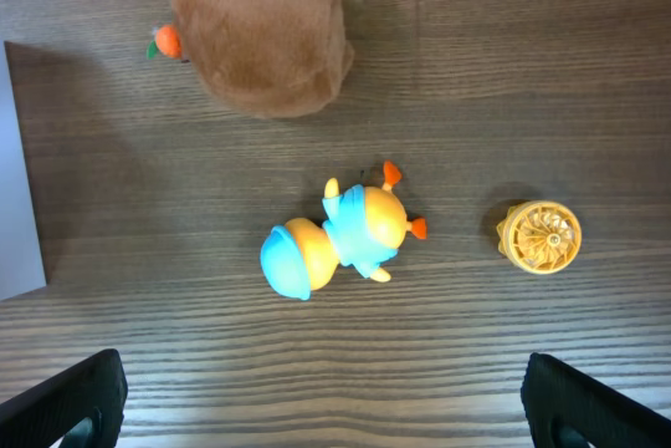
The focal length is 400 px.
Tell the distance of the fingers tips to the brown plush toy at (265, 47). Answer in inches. I estimate 7 in.
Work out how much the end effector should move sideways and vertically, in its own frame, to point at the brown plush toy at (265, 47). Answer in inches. You'd move 1 in to the left and 3 in up.
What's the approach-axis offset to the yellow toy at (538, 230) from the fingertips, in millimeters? 176 mm in the pointing direction.
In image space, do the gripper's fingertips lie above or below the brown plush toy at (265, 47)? In the picture, the gripper's fingertips are below the brown plush toy at (265, 47).
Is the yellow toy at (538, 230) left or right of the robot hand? I'm going with right.
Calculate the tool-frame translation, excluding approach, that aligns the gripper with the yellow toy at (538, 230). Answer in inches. In the gripper's frame, pointing the fingers straight at the yellow toy at (538, 230) calls for a shift of 6 in to the right and 2 in down.
